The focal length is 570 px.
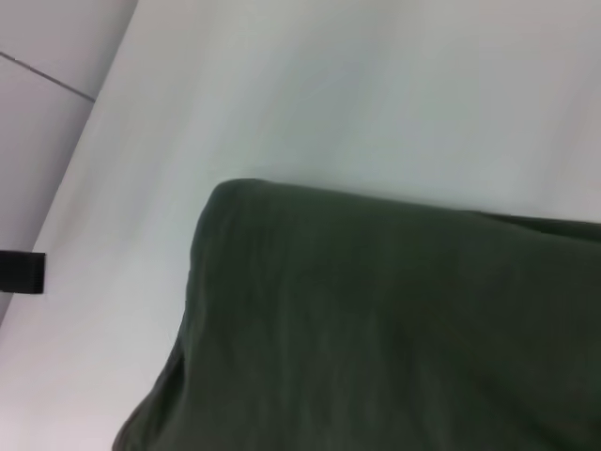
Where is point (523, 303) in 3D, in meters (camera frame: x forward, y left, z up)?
(0.236, -0.089, -0.031)

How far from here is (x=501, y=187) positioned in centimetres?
26.1

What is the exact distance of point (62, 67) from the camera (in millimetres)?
653

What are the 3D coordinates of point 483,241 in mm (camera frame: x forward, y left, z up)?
(256, -79, -6)

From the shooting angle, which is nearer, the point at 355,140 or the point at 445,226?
the point at 445,226

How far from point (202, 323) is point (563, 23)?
252 millimetres

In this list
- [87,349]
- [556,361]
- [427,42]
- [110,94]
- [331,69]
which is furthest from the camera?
[110,94]

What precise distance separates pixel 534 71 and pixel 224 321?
21.4 cm

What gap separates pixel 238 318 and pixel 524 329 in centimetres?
16.7

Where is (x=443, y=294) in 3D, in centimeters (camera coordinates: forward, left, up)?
(26.2, -6.3, -3.1)

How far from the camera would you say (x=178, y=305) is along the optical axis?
1.355 ft

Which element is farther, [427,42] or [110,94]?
[110,94]

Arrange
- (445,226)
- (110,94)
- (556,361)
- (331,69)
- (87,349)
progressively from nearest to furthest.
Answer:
1. (556,361)
2. (445,226)
3. (331,69)
4. (87,349)
5. (110,94)

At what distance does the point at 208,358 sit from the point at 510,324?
177 millimetres

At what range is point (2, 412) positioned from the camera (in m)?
0.566

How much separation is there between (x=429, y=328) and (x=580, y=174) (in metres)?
0.092

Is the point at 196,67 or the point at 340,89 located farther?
the point at 196,67

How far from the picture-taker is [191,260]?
0.384 m

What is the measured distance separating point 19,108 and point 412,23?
483mm

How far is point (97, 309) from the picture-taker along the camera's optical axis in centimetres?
49.7

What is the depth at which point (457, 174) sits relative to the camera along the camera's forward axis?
0.281 meters

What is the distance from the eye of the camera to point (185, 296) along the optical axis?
411mm

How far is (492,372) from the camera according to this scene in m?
0.235
